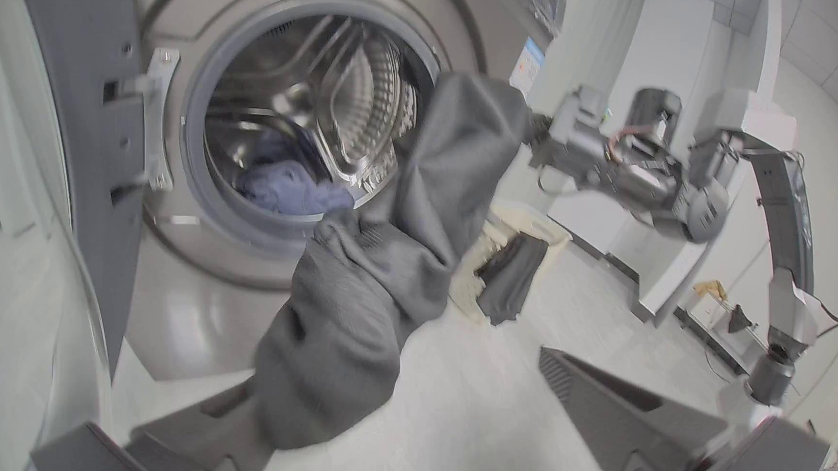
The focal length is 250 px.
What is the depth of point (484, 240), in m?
0.722
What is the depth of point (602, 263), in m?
2.086
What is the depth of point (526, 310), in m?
0.967
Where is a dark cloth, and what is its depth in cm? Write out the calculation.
Position in the image: (511, 278)
Edges: (480, 265), (530, 287)
Apparent size = √((530 − 480)² + (287 − 265)²) = 55 px
Real size ≈ 14.8 cm
Distance from the camera = focal length × real size / apparent size = 250 × 14.8 / 55 = 67.3 cm
